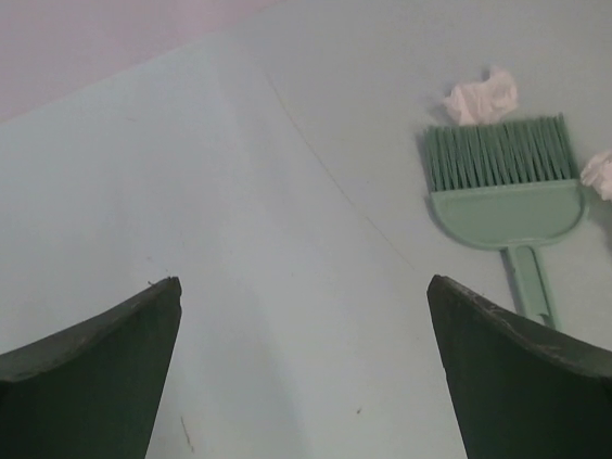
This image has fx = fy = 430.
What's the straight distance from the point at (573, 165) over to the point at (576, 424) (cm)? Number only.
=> 33.5
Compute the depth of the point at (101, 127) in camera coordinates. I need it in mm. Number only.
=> 437
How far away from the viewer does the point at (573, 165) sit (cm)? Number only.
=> 34.2
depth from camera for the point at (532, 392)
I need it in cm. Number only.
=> 8.2
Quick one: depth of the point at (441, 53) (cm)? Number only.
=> 41.9
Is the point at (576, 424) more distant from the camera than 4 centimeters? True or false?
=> True.
